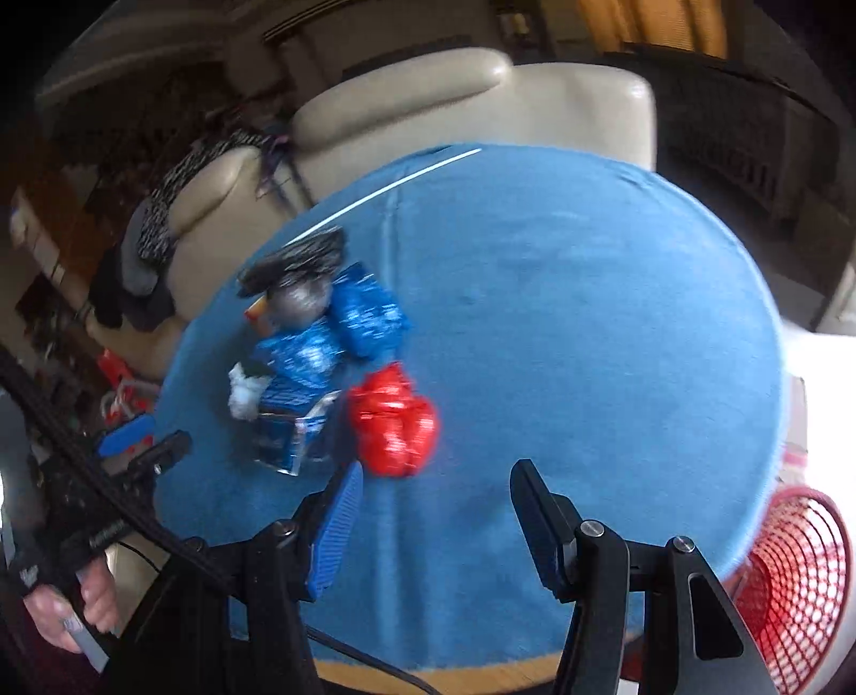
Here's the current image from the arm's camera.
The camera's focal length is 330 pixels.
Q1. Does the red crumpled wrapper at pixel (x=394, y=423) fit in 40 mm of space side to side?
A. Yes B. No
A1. B. No

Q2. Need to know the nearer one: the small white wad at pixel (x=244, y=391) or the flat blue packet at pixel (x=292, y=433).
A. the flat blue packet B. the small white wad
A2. A. the flat blue packet

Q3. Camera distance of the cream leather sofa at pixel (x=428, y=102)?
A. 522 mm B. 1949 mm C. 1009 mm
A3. A. 522 mm

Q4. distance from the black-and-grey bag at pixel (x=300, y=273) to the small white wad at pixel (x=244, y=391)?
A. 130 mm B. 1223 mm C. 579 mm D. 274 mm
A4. A. 130 mm

